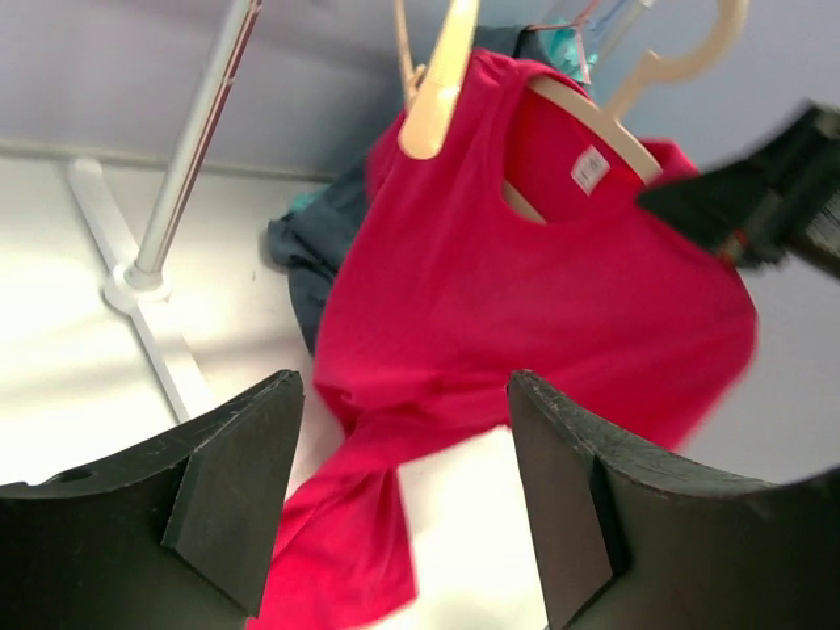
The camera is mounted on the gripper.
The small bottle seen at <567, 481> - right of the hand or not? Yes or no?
No small bottle in this image
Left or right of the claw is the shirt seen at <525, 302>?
Right
